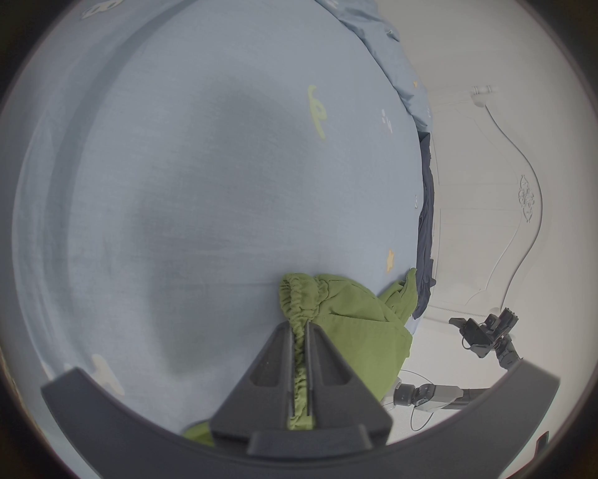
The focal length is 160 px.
Along the optical axis, point (x=334, y=119) is offset behind point (x=213, y=174) by 58 mm.
Along the optical axis, point (x=420, y=359) is offset behind point (x=351, y=166) by 472 mm.
Along the optical axis, point (x=338, y=103) is offset behind point (x=236, y=164) by 55 mm.
The camera is separated from point (x=218, y=272) by 73 mm.
The distance of point (x=334, y=119) from point (x=218, y=272) is about 155 mm.
